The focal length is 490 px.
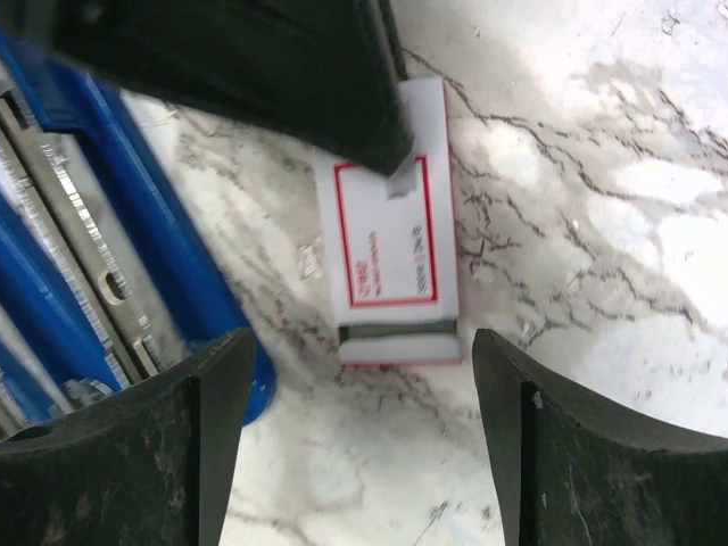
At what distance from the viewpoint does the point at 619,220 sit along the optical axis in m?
0.143

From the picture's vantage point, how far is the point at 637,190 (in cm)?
14.0

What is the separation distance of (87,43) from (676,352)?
172 millimetres

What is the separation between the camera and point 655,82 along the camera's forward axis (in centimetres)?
13.3

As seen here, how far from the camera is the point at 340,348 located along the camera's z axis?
153 mm

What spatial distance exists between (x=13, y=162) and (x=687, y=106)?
0.191 metres

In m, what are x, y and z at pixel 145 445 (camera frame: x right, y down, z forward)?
(-0.036, 0.028, 0.081)

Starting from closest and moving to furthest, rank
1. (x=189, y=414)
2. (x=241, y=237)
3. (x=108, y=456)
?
1. (x=108, y=456)
2. (x=189, y=414)
3. (x=241, y=237)

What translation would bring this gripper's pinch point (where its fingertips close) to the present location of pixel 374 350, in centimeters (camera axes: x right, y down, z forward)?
(0.3, 0.4, 0.2)

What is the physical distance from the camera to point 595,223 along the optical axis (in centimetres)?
14.4

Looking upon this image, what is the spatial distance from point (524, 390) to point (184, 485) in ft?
0.226

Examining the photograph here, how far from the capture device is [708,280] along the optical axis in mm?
142

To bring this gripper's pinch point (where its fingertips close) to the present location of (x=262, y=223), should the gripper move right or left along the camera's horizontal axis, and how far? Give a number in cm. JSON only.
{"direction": "left", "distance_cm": 3.4}

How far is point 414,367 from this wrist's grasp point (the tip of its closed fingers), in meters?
0.025

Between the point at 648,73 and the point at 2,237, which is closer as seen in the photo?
the point at 648,73

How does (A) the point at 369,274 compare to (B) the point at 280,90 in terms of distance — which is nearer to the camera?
(B) the point at 280,90

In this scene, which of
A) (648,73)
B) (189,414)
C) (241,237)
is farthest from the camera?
(241,237)

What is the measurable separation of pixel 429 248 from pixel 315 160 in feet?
0.134

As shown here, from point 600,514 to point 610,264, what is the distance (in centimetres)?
10.0

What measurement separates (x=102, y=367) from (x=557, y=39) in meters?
0.180

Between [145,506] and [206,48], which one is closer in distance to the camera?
[145,506]

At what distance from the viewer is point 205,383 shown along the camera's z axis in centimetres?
10.7

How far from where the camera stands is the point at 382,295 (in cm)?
14.7

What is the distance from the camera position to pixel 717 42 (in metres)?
0.129

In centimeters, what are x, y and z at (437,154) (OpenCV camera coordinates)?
(2.0, -3.3, 13.7)

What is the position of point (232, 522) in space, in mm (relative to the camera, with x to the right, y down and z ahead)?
(-50, 96, 190)

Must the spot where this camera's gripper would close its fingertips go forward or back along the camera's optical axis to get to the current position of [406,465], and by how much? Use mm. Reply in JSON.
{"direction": "forward", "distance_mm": 23}
